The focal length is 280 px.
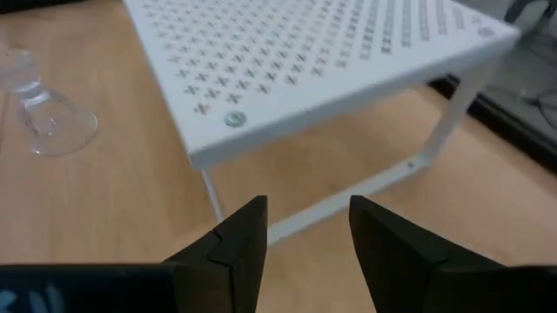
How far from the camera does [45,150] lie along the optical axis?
292 mm

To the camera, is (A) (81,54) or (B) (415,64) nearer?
(B) (415,64)

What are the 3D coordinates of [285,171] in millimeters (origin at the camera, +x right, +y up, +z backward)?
(5, -14, -274)

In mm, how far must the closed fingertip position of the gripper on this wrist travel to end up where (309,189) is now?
153

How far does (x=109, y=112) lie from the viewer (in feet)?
1.084

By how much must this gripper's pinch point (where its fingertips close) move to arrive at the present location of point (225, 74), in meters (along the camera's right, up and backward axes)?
(-0.038, 0.062, -0.037)

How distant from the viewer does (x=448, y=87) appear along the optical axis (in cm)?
35.0

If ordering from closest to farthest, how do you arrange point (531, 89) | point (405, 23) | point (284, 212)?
1. point (405, 23)
2. point (284, 212)
3. point (531, 89)

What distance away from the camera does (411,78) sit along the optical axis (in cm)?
14.8

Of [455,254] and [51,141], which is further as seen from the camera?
[51,141]

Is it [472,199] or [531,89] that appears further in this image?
[531,89]

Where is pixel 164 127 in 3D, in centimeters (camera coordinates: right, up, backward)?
(-12.9, 3.4, -31.4)

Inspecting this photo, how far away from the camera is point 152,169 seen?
277mm

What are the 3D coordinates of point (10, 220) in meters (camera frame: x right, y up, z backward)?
(-0.234, -0.054, -0.242)

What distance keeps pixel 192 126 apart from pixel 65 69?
1.270 feet

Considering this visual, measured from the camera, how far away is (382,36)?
6.56 inches

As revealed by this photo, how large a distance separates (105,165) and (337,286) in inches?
9.63

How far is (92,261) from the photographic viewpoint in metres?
0.219

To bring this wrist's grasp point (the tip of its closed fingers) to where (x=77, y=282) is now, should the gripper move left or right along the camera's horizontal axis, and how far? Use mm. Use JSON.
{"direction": "left", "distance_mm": 36}

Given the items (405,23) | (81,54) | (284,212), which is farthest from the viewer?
(81,54)

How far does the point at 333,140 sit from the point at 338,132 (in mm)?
13

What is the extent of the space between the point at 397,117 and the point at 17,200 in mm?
390

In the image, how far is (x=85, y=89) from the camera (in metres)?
0.359

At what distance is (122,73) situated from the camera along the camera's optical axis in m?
0.380

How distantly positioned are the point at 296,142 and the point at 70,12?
50.4 cm

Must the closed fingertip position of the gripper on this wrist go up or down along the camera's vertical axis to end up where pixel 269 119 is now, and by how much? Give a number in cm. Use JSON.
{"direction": "up", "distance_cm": 3.5}

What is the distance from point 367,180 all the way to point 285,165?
0.080m
